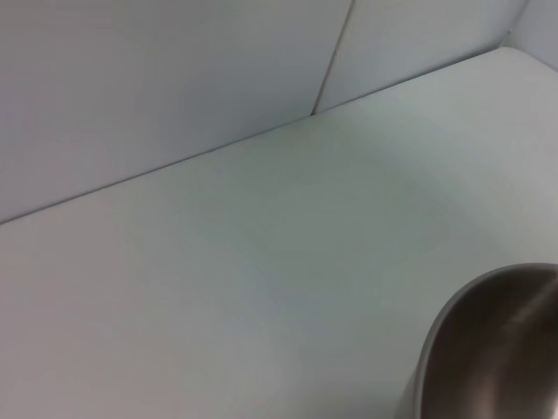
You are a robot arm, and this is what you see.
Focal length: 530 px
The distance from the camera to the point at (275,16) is 35.8 cm.
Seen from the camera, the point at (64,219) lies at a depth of 33.9 cm.
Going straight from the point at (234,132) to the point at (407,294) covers 18.0 cm.
